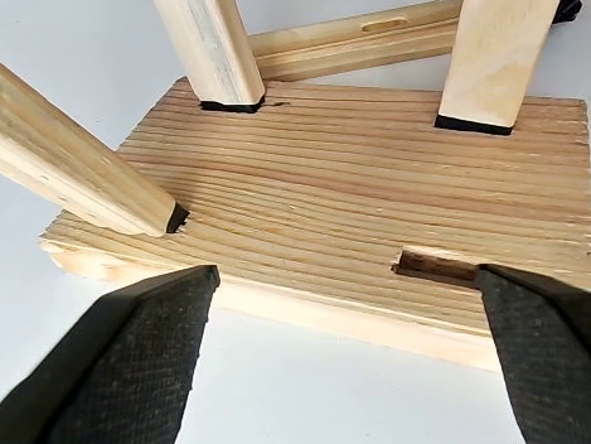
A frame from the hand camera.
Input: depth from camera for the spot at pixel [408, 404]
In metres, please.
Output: About 0.137 metres.
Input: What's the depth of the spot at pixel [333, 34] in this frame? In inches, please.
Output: About 10.9 inches.
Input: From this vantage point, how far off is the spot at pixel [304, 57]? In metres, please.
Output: About 0.272 metres.
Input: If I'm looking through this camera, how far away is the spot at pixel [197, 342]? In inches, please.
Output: About 3.5 inches.
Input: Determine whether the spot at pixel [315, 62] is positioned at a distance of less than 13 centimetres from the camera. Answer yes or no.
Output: No.
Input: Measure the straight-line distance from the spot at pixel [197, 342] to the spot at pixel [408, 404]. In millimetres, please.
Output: About 90 millimetres.
